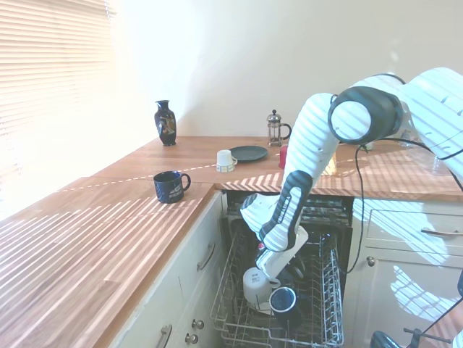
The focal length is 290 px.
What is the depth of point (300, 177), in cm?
65.9
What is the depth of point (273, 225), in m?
0.733
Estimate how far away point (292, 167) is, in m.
0.674
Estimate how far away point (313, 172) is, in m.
0.661
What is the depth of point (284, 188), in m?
0.692
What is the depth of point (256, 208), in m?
0.838
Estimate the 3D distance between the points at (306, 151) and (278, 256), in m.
0.406
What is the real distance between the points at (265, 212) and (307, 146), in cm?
27.2
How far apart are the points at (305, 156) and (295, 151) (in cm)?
2.8
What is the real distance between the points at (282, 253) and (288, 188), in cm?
32.4
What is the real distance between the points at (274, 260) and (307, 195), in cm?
32.4
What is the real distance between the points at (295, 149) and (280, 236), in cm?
22.8
